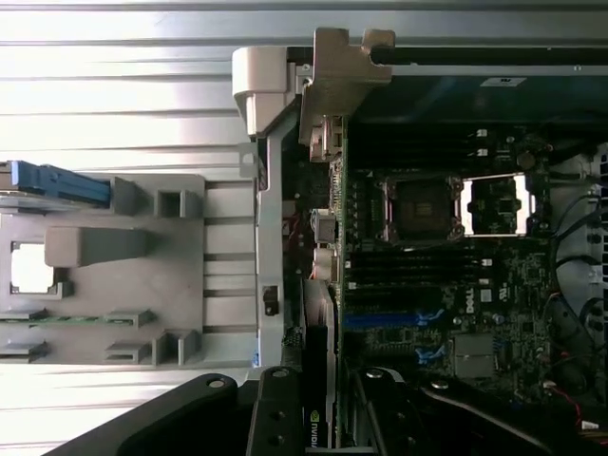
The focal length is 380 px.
Q: How distant is pixel <475, 378> from the motherboard at <446, 285> in centimetres?
A: 10.6 cm
Q: At what distance from the camera does the motherboard at <446, 285> appear in centimetres?
A: 40.2 cm
Q: What depth would a depth sensor at the camera report for pixel <529, 365> in centimetres?
A: 40.6 cm
Q: Find out if pixel <17, 237> is farther than 80 cm from the camera
A: no
